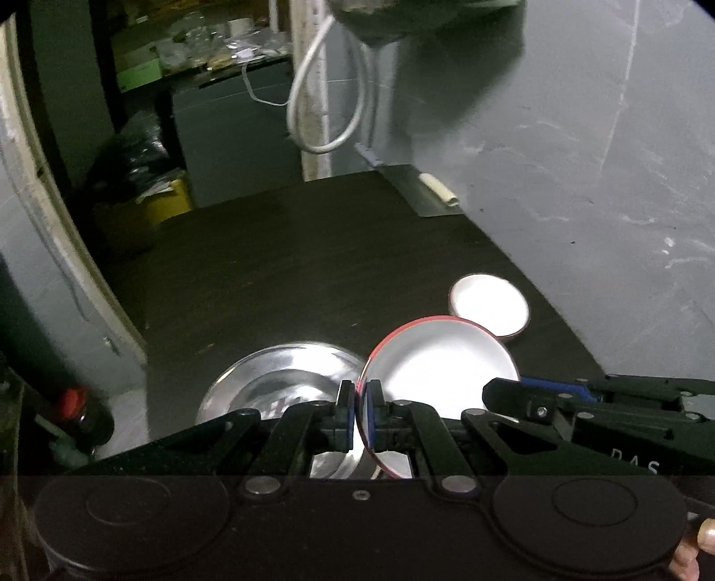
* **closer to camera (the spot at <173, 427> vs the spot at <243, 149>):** spot at <173, 427>
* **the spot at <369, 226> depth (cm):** 47
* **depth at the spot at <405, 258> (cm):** 43
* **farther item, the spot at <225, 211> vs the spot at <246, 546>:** spot at <225, 211>
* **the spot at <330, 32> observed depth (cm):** 55
